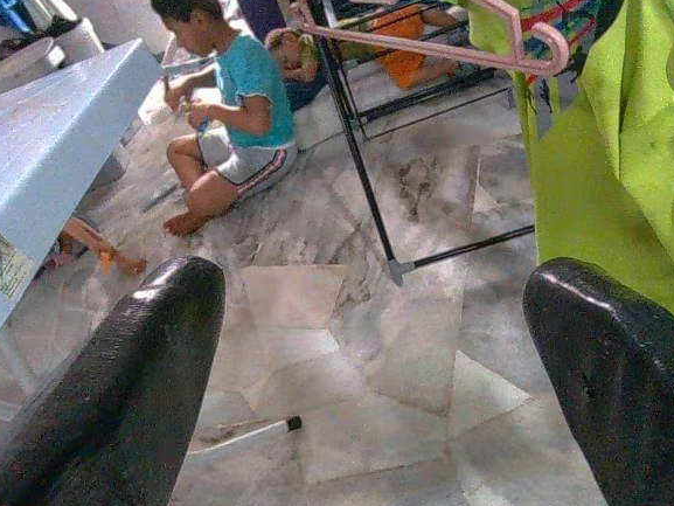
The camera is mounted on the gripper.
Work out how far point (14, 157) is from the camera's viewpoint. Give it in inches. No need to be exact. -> 15
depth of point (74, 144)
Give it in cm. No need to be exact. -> 40
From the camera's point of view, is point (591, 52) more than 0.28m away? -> Yes.
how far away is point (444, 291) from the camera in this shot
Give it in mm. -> 1068
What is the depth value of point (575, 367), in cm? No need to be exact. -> 8
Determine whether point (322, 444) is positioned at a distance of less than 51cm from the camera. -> No.
